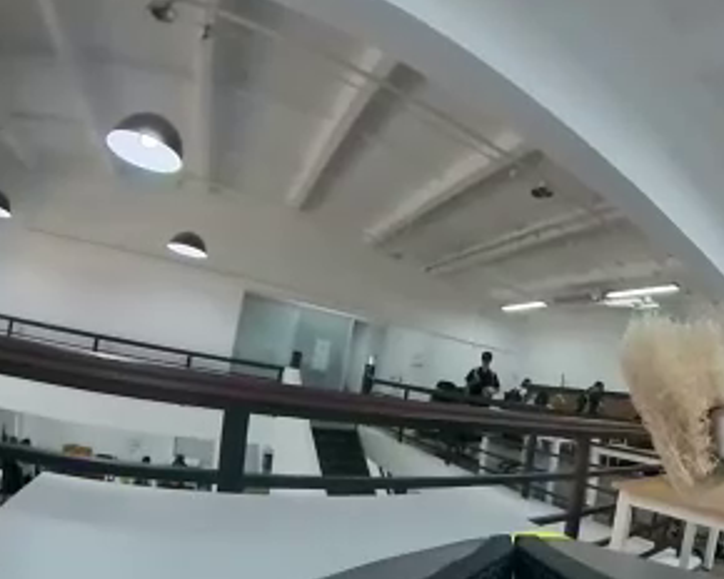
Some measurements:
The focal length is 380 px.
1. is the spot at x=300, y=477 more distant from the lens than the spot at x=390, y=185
no
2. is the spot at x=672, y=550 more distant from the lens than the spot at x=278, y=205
no
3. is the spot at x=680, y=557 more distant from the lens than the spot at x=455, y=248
no
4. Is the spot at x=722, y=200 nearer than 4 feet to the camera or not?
no
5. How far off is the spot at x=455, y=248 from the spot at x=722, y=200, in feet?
Roughly 15.5 feet in a straight line.
